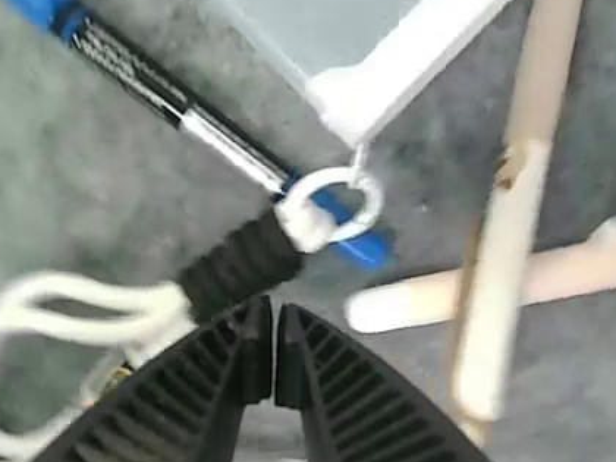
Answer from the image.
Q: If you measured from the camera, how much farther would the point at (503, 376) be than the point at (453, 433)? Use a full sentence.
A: The distance from the camera to the point at (503, 376) exceeds that to the point at (453, 433) by 77 mm.
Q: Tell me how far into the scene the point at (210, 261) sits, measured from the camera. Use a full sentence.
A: The point at (210, 261) is at a depth of 179 mm.
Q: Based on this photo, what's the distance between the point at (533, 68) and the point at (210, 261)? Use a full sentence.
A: A string stretched from the point at (533, 68) to the point at (210, 261) would measure 97 mm.
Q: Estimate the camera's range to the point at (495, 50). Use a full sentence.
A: Measured from the camera, the point at (495, 50) is 163 mm away.
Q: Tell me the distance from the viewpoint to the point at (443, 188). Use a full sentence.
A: Relative to the camera, the point at (443, 188) sits at a depth of 169 mm.
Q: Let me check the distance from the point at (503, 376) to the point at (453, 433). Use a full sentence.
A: The direct distance between the point at (503, 376) and the point at (453, 433) works out to 83 mm.
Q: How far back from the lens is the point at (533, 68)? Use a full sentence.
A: The camera is separated from the point at (533, 68) by 162 mm.
